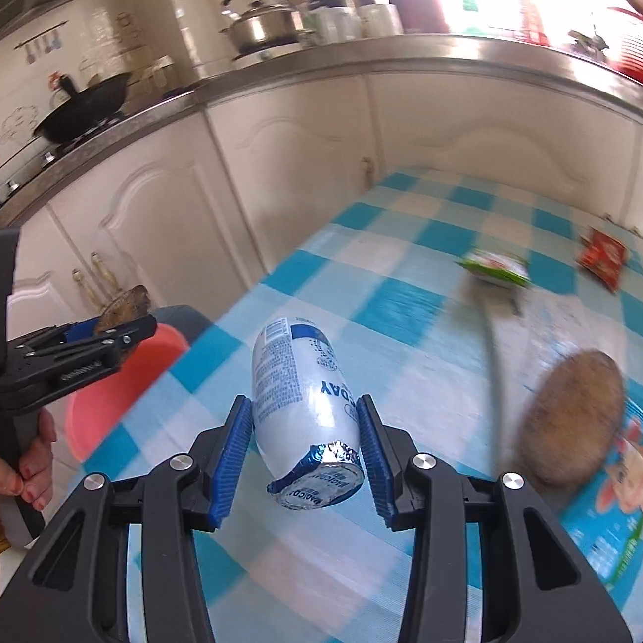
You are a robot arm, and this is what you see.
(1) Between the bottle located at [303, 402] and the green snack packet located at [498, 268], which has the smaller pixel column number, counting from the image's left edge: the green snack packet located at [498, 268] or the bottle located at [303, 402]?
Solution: the bottle
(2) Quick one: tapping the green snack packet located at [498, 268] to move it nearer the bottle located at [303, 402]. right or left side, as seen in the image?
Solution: right
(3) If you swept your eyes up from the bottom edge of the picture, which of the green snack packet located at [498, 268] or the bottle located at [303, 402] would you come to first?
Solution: the bottle
